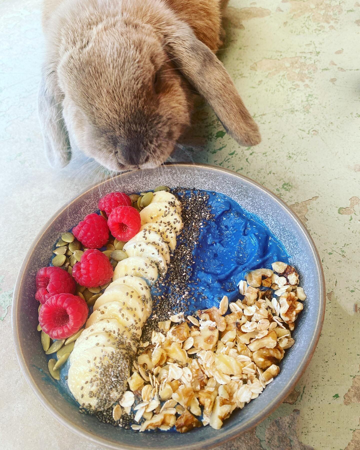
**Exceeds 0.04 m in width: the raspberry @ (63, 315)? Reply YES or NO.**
NO

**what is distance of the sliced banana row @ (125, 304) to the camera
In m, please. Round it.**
Approximately 0.22 m.

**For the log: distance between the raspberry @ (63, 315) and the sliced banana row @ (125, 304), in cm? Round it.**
Roughly 3 cm in a straight line.

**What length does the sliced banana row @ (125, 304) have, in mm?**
I'd guess 106 mm.

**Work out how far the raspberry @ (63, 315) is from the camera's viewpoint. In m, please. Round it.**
The depth is 0.22 m.

